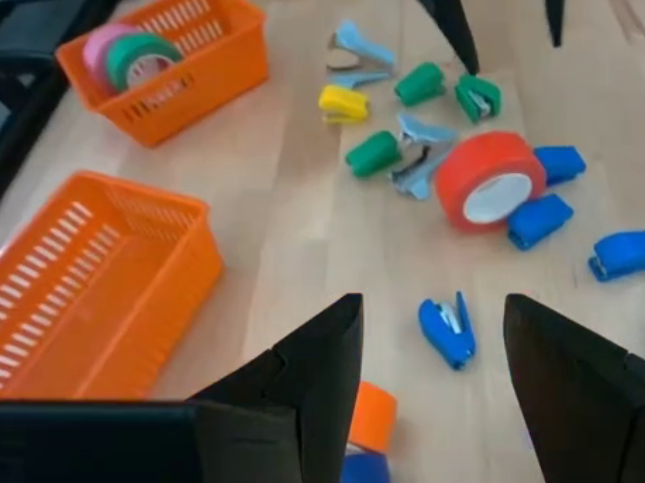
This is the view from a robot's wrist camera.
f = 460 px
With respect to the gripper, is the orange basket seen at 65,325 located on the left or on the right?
Left, that's it.
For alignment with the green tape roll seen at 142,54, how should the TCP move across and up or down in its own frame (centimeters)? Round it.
Move 21 cm left and 7 cm up.
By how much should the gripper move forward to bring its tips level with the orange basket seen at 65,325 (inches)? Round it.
Close to 6 in.
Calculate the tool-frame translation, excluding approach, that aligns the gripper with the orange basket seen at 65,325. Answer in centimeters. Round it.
It's 22 cm left and 10 cm down.
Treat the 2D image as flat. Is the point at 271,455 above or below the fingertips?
The point at 271,455 appears below the fingertips in the 2D image.
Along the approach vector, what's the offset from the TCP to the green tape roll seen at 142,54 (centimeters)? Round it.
Still 30 cm.
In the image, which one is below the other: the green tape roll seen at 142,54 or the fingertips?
In the image, the fingertips are below the green tape roll seen at 142,54.
